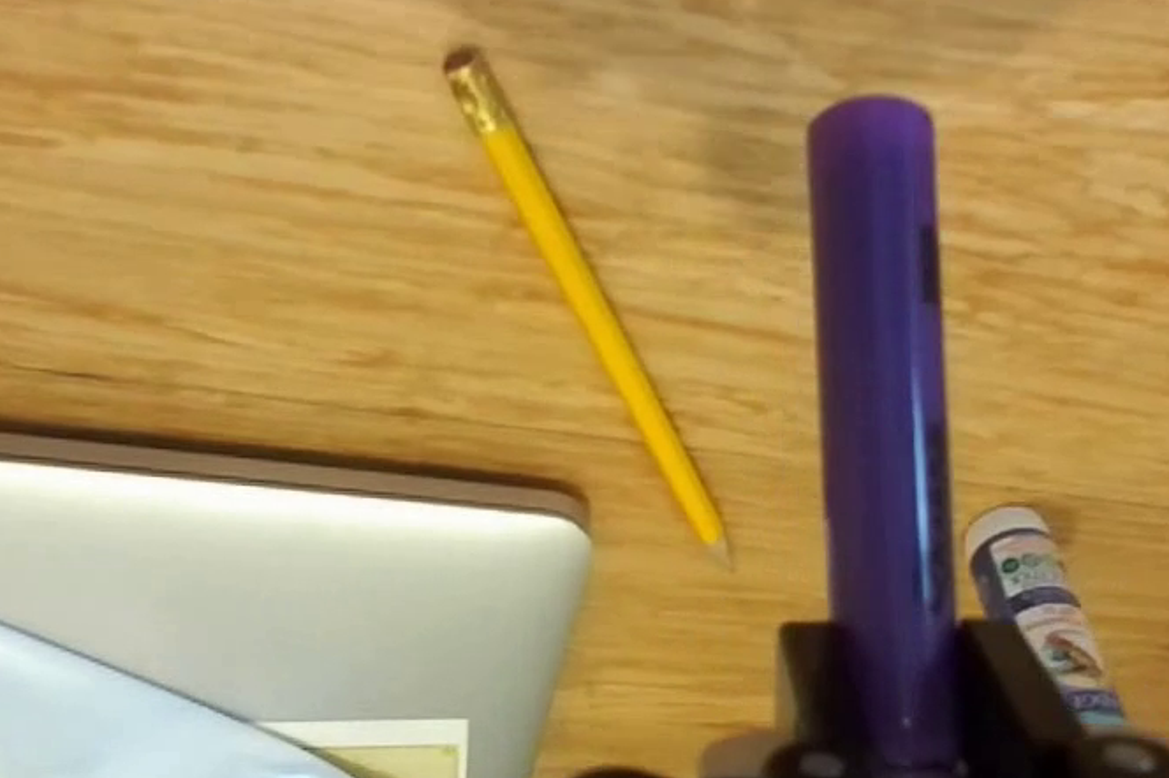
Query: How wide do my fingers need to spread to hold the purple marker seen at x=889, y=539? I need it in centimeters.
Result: 1.6
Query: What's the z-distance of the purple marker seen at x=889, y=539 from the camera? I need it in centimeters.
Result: 16.7
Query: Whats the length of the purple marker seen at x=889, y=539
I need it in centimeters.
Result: 8.8
